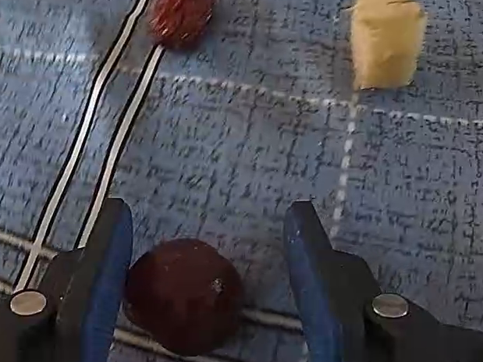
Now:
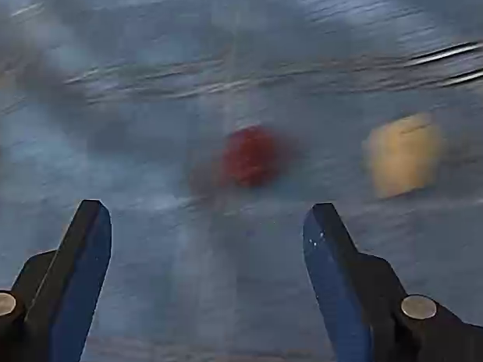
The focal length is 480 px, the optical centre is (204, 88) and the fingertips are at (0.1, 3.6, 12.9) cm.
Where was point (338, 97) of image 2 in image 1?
out of view
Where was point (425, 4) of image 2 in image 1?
out of view
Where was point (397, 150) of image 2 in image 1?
[377, 33]
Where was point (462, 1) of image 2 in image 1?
out of view
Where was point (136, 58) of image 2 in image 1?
out of view
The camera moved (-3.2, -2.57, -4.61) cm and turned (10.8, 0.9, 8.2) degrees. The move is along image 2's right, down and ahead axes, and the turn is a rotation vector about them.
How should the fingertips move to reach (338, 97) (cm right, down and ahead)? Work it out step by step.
Match in image 1: out of view, so can't triangulate
Estimated depth ≈ 23.6 cm
Right of the camera ≈ 6.8 cm
Down from the camera ≈ 0.5 cm
Offset = (right, down, depth) − fingertips = (6.8, 0.5, 23.6) − (0.1, 3.6, 12.9) = (6.7, -3.1, 10.7) cm
Would the fingertips close on that exact spot? no
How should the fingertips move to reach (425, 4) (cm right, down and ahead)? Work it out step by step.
Match in image 1: out of view, so can't triangulate
Estimated depth ≈ 25.5 cm
Right of the camera ≈ 12.9 cm
Down from the camera ≈ -4.9 cm
Offset = (right, down, depth) − fingertips = (12.9, -4.9, 25.5) − (0.1, 3.6, 12.9) = (12.8, -8.5, 12.6) cm
Would the fingertips close on that exact spot? no
